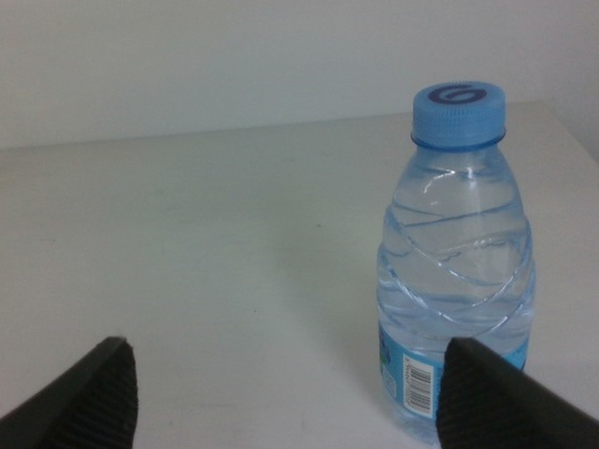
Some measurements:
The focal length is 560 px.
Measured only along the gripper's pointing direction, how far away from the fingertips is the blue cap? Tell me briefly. Close to 8.9 cm.
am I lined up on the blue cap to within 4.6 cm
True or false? false
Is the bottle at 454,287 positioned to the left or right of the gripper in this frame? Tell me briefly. right
